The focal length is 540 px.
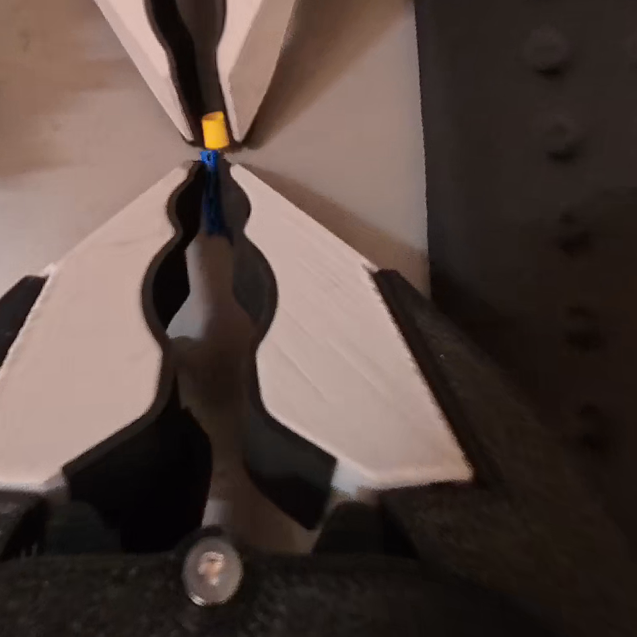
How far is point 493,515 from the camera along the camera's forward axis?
70mm

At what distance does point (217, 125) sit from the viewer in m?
0.135

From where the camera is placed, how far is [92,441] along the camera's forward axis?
67 millimetres

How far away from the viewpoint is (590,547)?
0.069m

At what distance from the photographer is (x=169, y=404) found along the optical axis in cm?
7.3

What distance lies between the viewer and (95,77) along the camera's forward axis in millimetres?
141

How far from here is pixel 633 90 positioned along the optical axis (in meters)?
0.140

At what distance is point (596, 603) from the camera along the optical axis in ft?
0.214

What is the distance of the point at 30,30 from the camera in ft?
0.453
